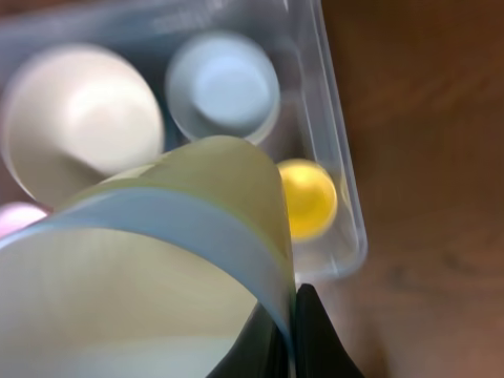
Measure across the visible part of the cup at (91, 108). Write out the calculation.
Actual size ≈ 16.7 cm
Endpoints: (1, 152), (145, 83)
Size in pixels = √((145 - 1)² + (152 - 83)²) = 160 px
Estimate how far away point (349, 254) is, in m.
0.300
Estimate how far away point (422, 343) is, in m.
0.430
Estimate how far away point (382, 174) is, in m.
0.426
